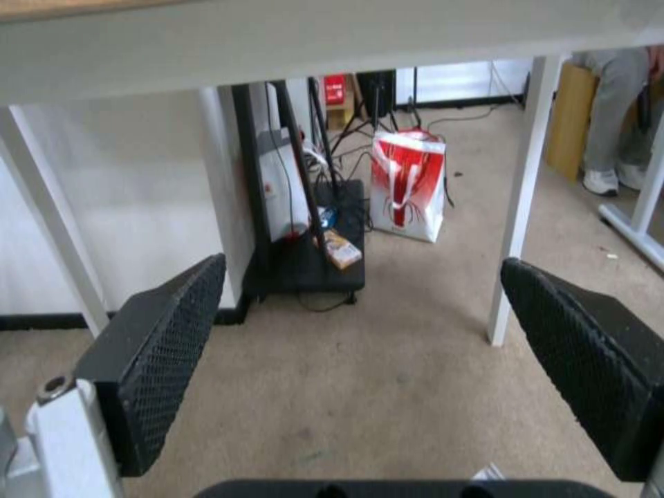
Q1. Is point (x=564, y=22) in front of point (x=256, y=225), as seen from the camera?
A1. yes

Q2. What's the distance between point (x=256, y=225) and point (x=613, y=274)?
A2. 121.1 centimeters

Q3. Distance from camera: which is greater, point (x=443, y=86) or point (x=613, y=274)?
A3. point (x=443, y=86)

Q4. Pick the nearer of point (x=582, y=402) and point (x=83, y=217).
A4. point (x=582, y=402)

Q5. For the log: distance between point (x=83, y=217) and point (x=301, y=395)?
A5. 75.1 centimeters

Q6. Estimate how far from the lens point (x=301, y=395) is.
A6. 89.5 centimeters

